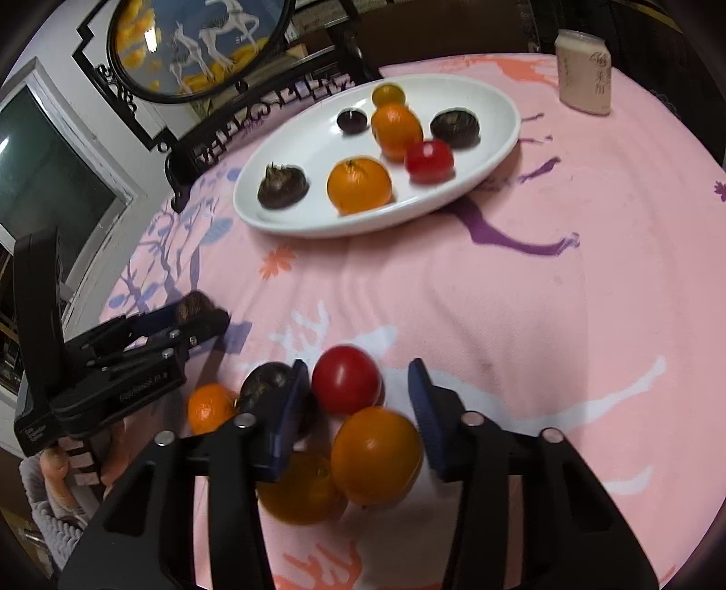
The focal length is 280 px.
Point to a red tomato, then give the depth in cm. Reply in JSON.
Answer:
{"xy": [346, 379], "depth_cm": 11.0}

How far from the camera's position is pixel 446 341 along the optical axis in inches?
4.98

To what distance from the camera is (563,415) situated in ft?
0.286

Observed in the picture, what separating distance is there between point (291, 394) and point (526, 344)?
10.3cm

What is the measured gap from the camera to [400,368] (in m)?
0.128

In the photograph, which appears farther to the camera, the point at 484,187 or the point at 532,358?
the point at 484,187

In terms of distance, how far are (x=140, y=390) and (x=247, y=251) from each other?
5.81 inches

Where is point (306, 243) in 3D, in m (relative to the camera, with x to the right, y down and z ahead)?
(-0.039, -0.038, 0.197)

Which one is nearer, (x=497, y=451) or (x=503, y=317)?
(x=497, y=451)

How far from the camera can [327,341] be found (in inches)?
5.92

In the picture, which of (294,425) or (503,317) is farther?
(503,317)

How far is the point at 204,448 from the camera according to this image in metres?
0.067

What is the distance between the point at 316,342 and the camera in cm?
15.2

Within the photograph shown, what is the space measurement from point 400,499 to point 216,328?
0.150 meters

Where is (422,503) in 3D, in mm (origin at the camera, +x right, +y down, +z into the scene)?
(27, 88, 92)

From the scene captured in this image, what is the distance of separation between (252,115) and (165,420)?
0.433 m

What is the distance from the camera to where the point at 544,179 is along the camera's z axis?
0.484ft

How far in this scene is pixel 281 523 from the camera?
10.4cm
